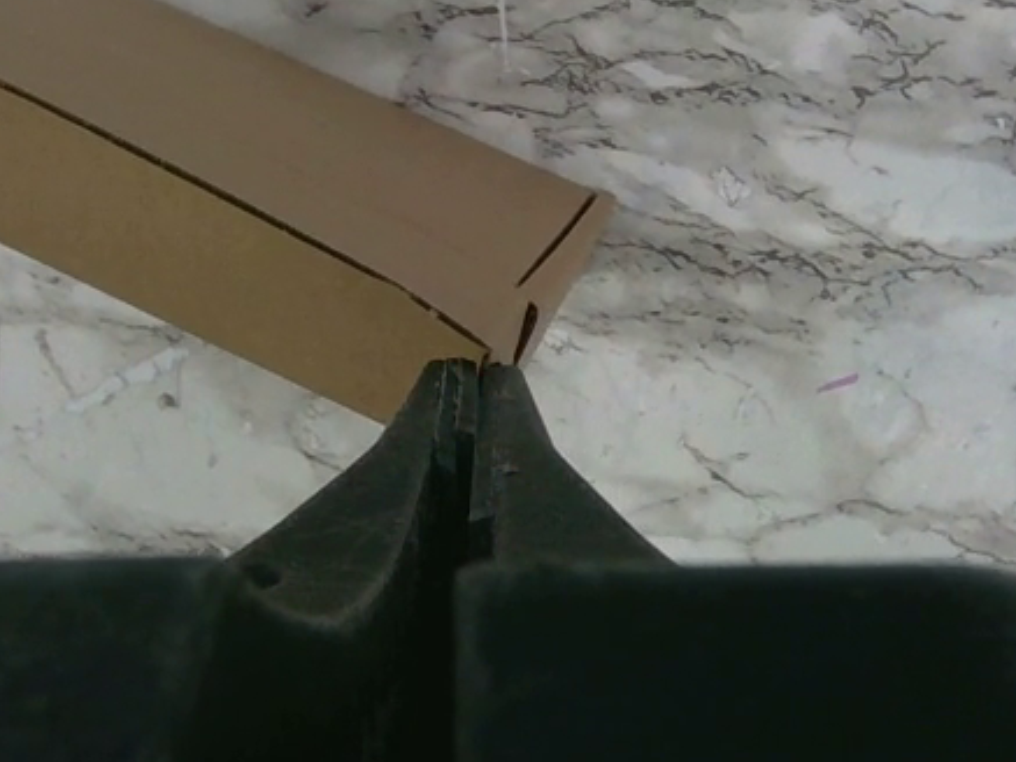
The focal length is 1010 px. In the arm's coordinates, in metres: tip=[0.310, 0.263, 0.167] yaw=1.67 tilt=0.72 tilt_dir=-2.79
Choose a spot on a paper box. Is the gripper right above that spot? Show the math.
Paper box: pixel (201, 175)
Spot straight below the gripper: (540, 316)
Error right in the picture ≈ -0.054 m
Error up in the picture ≈ 0.029 m
Picture right, in the arm's axes = (cos(yaw), sin(yaw)) = (cos(1.67), sin(1.67)) = (-0.099, 0.995)
Picture up, in the arm's axes = (-sin(yaw), cos(yaw)) = (-0.995, -0.099)
Move = error right × picture right + error up × picture up = -0.054 × (-0.099, 0.995) + 0.029 × (-0.995, -0.099) = (-0.024, -0.057) m
Target = tip + move = (0.310, 0.263) + (-0.024, -0.057) = (0.286, 0.206) m
Distance to move = √((-0.024)² + (-0.057)²) = 0.062 m
Lined up (within 0.02 m)? 0.062 ≥ 0.02, so no
